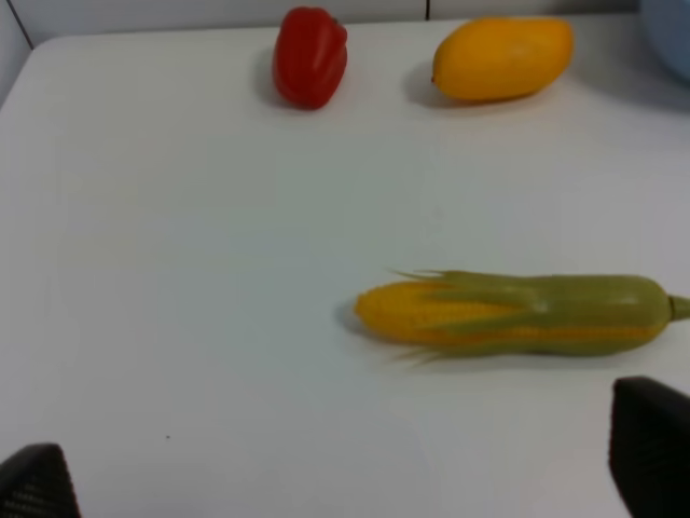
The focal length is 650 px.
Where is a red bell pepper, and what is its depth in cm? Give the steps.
Pixel: (309, 55)
Opposite edges: (273, 58), (346, 58)
Span in pixels = 346 - 273 = 73 px
Actual span ≈ 5.4 cm
Depth = focal length × actual span / span in pixels = 650 × 5.4 / 73 = 48.1 cm
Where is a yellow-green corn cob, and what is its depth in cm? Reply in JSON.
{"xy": [518, 312], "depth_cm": 32.3}
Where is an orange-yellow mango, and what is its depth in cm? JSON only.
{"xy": [502, 57], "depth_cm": 44.2}
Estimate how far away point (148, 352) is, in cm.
35.3
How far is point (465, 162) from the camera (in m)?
0.442
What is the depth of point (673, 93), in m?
0.483
